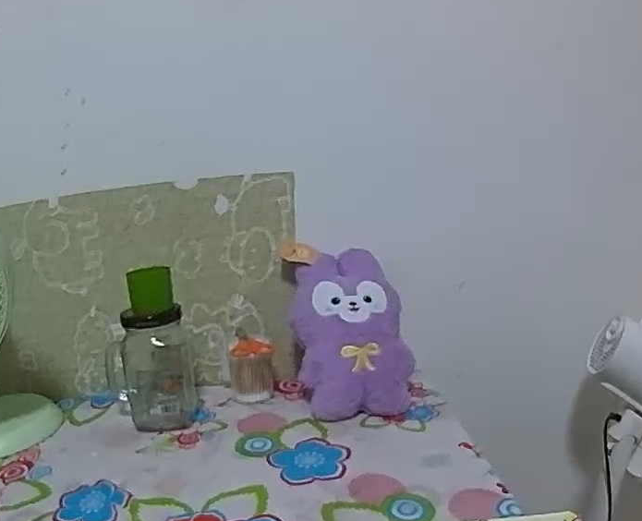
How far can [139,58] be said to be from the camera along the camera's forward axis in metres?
0.693

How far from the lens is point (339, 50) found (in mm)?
727

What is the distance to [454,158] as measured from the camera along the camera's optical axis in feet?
2.521

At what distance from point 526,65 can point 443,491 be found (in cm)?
60.3

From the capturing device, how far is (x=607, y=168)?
80.1 cm

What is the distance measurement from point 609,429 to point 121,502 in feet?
2.094

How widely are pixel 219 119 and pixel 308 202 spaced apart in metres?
0.160

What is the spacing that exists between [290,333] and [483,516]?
0.401 meters

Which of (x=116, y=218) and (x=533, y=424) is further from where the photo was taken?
(x=533, y=424)

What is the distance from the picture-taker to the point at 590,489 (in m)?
0.888

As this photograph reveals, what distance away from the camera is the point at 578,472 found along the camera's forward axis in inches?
34.48

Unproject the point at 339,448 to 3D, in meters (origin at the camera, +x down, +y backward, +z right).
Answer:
(0.194, -0.571, 0.021)

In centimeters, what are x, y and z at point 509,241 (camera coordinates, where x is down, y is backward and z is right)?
(-3.7, -79.6, 27.1)

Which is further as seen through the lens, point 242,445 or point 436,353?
point 436,353

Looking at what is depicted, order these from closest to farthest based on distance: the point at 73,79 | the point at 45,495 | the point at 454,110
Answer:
the point at 45,495
the point at 73,79
the point at 454,110

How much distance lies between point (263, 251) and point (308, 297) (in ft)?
0.331

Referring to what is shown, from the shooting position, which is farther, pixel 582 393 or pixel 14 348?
pixel 582 393

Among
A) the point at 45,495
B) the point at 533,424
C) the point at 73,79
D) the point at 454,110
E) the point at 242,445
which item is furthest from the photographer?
the point at 533,424

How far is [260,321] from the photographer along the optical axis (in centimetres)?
76.7

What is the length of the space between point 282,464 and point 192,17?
56.6 centimetres

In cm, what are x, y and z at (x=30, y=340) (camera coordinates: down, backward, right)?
(9.8, -72.3, -40.7)

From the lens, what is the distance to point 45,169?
69.5 centimetres

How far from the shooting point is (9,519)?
1.421 feet
